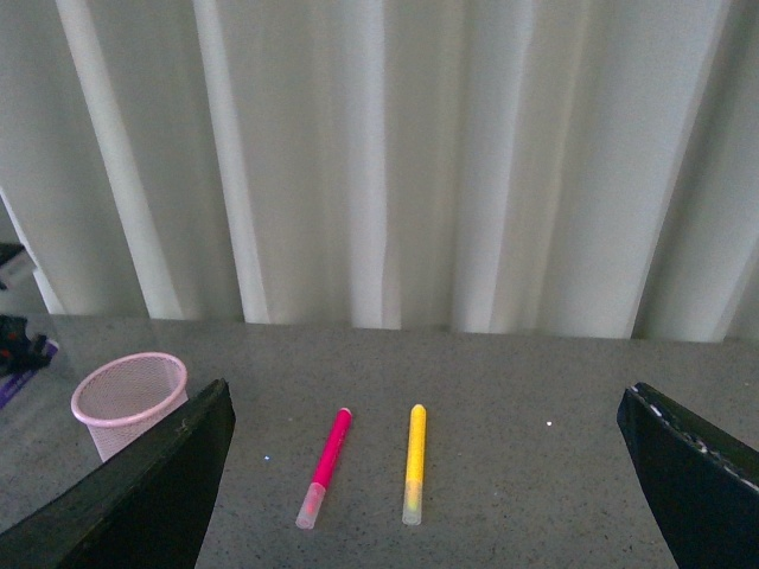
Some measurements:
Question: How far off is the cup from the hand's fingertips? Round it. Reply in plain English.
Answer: About 16 inches straight-line.

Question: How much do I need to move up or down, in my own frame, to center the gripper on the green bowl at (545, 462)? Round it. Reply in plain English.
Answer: I can't find the green bowl in this picture.

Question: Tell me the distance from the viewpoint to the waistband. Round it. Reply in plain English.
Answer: No waistband in view, so I can't say.

